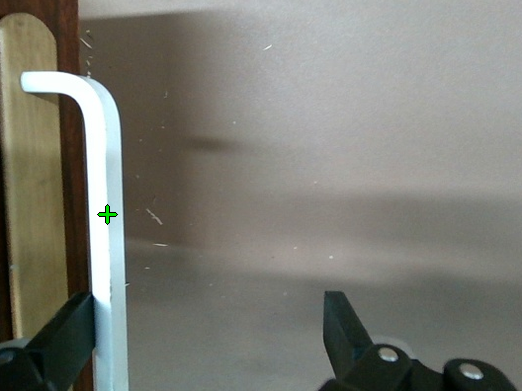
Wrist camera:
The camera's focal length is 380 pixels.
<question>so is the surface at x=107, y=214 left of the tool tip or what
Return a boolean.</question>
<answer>true</answer>
